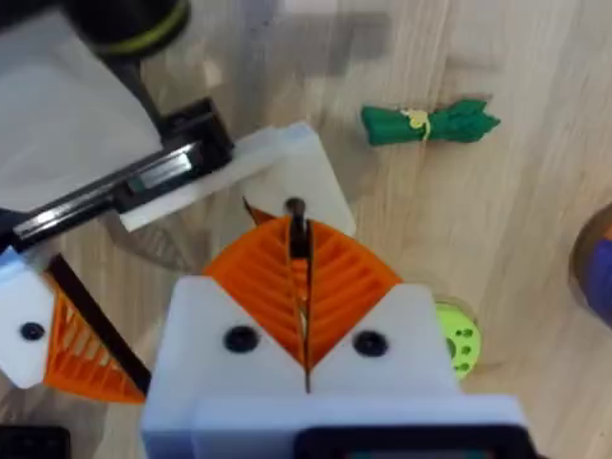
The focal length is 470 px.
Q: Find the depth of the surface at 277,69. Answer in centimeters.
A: approximately 35.0 cm
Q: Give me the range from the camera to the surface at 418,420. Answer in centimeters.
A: approximately 10.1 cm
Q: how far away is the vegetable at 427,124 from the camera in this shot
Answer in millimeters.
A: approximately 355 mm
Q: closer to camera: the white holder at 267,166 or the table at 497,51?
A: the white holder
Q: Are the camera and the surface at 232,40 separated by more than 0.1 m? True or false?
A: true
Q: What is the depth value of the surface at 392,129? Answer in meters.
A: approximately 0.353 m
